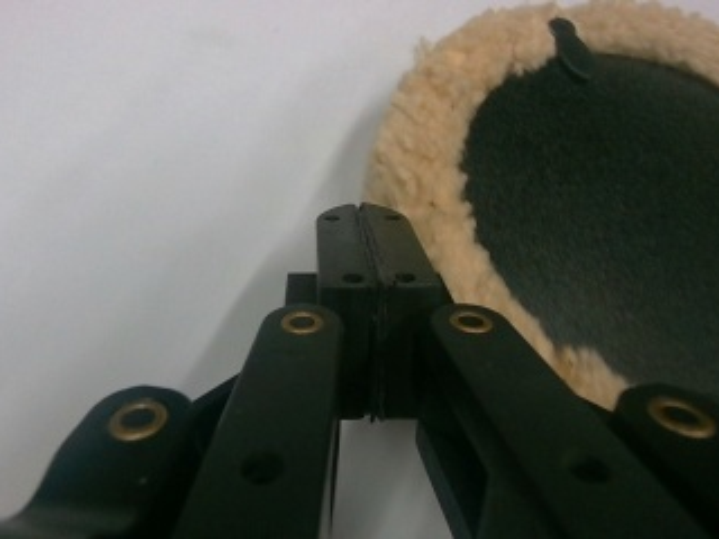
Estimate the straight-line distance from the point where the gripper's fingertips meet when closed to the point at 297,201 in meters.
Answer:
0.030

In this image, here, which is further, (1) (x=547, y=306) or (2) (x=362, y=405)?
(1) (x=547, y=306)

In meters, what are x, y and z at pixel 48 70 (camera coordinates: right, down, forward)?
(-0.091, -0.058, 0.135)

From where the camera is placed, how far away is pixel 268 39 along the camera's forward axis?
0.515 feet

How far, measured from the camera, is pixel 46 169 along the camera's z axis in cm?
12.1

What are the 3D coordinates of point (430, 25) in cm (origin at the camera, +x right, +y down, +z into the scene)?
(2.5, -8.6, 17.4)

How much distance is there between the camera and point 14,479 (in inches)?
3.54

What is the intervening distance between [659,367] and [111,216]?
0.139 metres

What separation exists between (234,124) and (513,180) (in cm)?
8.1

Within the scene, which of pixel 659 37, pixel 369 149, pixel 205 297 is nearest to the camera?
pixel 205 297

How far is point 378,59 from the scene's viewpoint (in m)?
0.162

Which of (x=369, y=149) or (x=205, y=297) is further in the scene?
(x=369, y=149)

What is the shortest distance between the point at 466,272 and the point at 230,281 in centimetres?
5.7

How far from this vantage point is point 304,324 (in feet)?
0.252

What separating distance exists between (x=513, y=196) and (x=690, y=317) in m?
0.055

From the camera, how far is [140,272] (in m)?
0.113

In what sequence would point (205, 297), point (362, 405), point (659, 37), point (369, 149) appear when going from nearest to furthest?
point (362, 405) → point (205, 297) → point (369, 149) → point (659, 37)

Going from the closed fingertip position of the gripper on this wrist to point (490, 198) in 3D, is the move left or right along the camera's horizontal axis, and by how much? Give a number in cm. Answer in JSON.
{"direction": "right", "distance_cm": 3.8}

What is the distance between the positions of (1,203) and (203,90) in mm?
63

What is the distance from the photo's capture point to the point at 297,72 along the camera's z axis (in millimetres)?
152

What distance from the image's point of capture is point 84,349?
0.103m

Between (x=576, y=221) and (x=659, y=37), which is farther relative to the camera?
(x=659, y=37)

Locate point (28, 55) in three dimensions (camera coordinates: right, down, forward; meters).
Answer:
(-0.097, -0.063, 0.136)

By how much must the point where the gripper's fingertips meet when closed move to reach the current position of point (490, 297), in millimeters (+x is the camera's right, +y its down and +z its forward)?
(33, 11, 10)

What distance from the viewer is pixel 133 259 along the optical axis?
114 mm

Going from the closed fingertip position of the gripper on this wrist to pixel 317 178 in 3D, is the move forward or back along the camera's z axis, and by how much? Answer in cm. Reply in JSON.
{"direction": "forward", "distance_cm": 2.7}

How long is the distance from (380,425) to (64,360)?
69 millimetres
